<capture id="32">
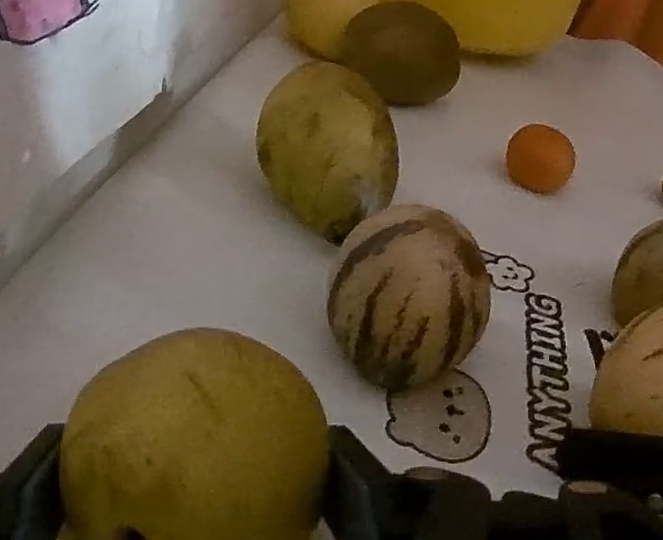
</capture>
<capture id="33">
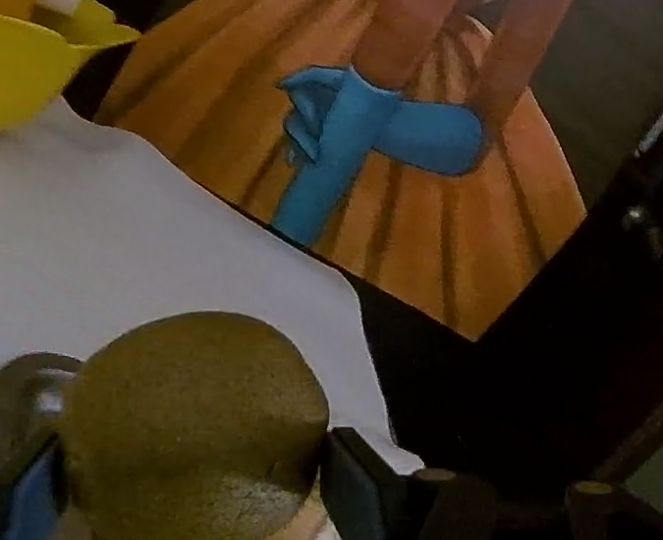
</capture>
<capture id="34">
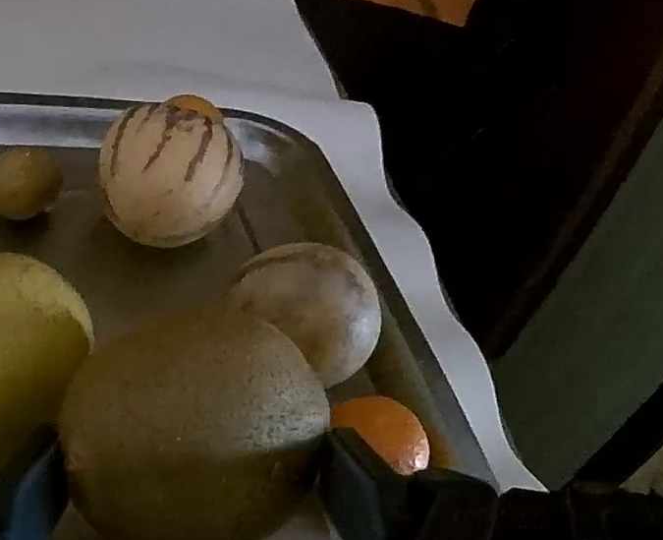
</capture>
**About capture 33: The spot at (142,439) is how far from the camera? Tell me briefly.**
About 12.5 centimeters.

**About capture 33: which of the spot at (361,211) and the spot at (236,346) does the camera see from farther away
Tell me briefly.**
The spot at (361,211) is further away.

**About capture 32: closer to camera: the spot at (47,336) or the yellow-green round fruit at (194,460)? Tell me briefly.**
The yellow-green round fruit at (194,460), it seems.

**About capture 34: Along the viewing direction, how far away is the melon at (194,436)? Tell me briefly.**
Roughly 12.5 centimeters.

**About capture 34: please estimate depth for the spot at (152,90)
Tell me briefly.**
It's roughly 35.0 centimeters from the lens.

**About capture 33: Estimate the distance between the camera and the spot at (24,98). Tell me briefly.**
That's 39.6 centimeters.

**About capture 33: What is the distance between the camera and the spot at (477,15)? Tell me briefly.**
I'd estimate 78.3 centimeters.

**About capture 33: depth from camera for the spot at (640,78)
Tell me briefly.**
Looks like 85.1 centimeters.

